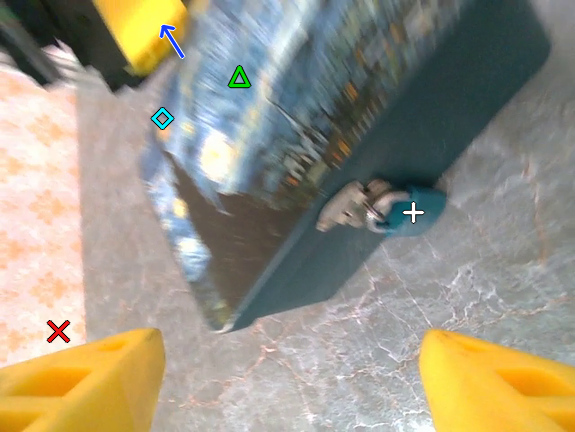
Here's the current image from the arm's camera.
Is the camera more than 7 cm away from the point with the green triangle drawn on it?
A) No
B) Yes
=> B) Yes
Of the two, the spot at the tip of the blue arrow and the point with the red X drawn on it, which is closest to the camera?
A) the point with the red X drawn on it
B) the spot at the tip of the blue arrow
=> B) the spot at the tip of the blue arrow
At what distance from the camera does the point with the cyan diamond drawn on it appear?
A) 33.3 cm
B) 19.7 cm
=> B) 19.7 cm
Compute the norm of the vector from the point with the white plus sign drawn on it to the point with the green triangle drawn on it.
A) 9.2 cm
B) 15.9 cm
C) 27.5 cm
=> A) 9.2 cm
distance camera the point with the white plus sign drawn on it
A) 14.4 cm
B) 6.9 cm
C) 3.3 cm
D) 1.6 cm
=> A) 14.4 cm
